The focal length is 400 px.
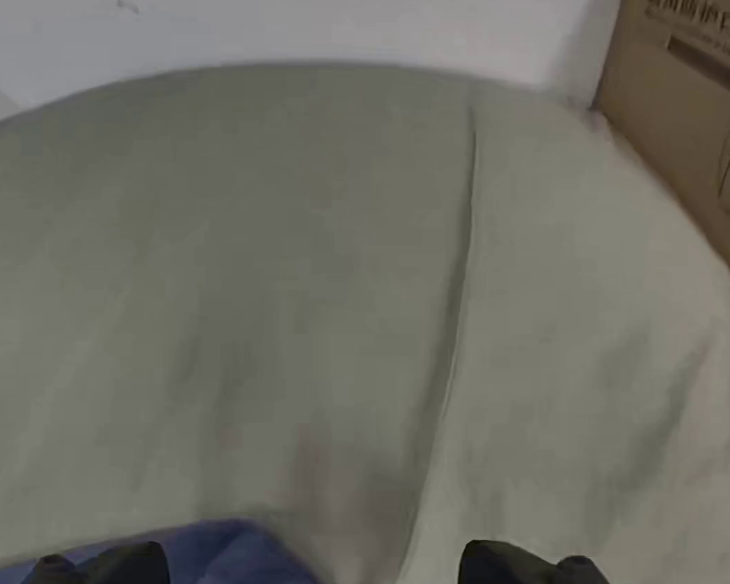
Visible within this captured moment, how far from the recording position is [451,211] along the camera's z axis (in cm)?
31.1

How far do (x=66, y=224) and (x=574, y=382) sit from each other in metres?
0.405

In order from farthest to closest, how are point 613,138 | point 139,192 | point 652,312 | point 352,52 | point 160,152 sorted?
point 352,52 → point 613,138 → point 160,152 → point 139,192 → point 652,312

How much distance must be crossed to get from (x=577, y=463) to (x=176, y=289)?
9.96 inches

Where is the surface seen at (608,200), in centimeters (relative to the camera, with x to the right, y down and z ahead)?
(26.2, -10.9, 37.9)

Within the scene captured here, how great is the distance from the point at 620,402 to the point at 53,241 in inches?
17.08

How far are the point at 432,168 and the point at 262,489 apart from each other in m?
0.308

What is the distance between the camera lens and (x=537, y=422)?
0.619 ft

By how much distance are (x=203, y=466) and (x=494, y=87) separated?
69.8cm

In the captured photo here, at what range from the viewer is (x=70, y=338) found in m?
0.199

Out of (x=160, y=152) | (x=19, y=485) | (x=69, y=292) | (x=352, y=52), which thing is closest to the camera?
(x=19, y=485)

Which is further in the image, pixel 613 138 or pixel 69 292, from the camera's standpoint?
pixel 613 138

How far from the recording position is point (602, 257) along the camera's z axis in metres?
0.301

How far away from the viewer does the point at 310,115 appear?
43.4 cm

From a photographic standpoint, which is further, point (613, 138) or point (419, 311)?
point (613, 138)

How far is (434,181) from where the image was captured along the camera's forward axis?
0.343 m

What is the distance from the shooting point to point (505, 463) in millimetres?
171

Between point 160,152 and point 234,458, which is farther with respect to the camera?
point 160,152

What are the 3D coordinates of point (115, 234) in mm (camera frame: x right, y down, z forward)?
(-191, -54, 270)

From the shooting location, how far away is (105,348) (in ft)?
0.645

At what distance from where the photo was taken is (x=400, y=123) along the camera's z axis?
17.02 inches

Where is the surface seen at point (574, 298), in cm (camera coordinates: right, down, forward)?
(14.8, -0.1, 25.9)

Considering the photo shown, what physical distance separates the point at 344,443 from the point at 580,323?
0.177m
